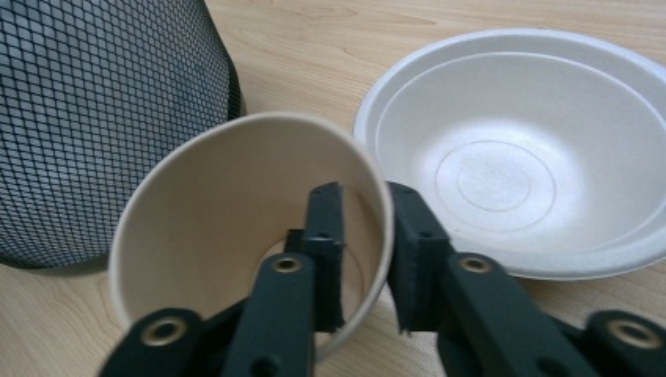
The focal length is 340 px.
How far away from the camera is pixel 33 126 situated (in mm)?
145

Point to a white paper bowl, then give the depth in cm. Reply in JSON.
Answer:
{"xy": [509, 148], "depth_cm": 18.8}

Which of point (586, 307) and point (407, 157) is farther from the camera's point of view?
point (407, 157)

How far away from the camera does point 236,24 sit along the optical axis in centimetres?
34.4

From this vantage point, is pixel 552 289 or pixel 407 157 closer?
pixel 552 289

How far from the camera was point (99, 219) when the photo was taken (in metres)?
0.180

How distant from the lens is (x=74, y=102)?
0.151 m

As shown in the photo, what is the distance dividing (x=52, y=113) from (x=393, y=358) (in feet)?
0.597

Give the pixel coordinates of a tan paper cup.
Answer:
[228, 212]

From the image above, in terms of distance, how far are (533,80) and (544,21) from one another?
0.367 ft

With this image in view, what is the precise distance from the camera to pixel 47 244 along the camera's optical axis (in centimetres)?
18.0

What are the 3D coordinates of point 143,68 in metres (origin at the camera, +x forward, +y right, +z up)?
(0.171, -0.095, 0.061)

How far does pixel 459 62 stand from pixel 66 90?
0.189 metres

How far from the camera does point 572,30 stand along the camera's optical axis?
0.236m

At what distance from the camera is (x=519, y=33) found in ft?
0.562

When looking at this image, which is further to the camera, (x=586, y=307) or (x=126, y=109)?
(x=126, y=109)

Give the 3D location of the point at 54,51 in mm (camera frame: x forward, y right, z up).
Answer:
(140, -115, 57)

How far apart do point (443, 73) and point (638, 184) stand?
0.325 ft

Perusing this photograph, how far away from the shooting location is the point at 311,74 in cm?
26.9
